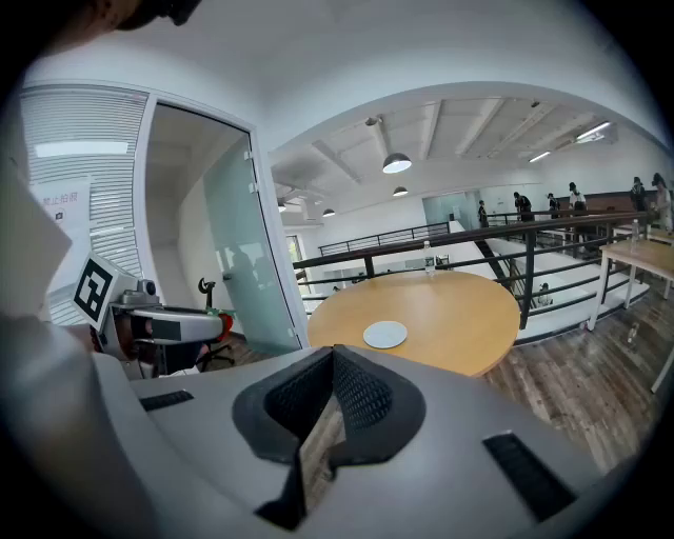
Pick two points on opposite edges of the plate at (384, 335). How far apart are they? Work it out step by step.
Real size ≈ 15.1 cm
Edge pixels: (363, 335), (407, 335)
Apparent size = 407 - 363 = 44 px
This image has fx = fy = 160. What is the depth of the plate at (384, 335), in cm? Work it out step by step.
Distance from the camera = focal length * real size / apparent size = 160 * 15.1 / 44 = 54.9 cm
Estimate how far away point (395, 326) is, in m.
0.546
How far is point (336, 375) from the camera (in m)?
0.096
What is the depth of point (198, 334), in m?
0.125
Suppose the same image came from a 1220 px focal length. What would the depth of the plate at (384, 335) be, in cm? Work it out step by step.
Distance from the camera = focal length * real size / apparent size = 1220 * 15.1 / 44 = 418.7 cm
